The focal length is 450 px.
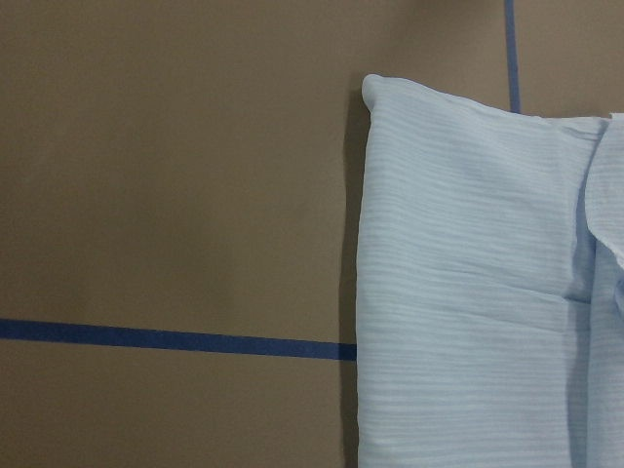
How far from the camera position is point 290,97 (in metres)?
0.310

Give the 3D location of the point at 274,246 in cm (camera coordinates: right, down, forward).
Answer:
(-2.4, 0.6, 28.1)

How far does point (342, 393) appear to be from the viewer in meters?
0.272

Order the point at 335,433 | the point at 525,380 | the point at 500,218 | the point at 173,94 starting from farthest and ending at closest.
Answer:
the point at 500,218 → the point at 525,380 → the point at 173,94 → the point at 335,433

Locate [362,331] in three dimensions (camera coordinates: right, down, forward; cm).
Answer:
(3.0, 5.8, 27.7)

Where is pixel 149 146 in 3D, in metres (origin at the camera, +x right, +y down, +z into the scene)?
(-0.098, -0.054, 0.273)

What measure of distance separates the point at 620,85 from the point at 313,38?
0.971ft

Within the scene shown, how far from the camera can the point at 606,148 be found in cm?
38.2

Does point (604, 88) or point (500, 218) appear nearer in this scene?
point (500, 218)

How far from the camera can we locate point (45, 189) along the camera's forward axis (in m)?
0.251

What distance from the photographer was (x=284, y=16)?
0.324 metres

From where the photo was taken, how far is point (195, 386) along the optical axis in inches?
9.79

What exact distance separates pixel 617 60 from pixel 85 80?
454 mm

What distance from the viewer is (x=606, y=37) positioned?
1.394 feet

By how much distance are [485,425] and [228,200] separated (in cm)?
21.4

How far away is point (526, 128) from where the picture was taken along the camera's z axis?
364 mm

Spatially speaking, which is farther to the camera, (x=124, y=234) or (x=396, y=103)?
(x=396, y=103)

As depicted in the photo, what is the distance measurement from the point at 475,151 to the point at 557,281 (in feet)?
0.377

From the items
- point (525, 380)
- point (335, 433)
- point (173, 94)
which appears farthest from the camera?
point (525, 380)

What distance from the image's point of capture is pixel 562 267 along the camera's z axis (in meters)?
0.344

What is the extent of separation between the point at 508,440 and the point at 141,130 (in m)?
0.301

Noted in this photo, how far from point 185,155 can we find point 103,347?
0.393 ft

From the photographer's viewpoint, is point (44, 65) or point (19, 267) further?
point (44, 65)
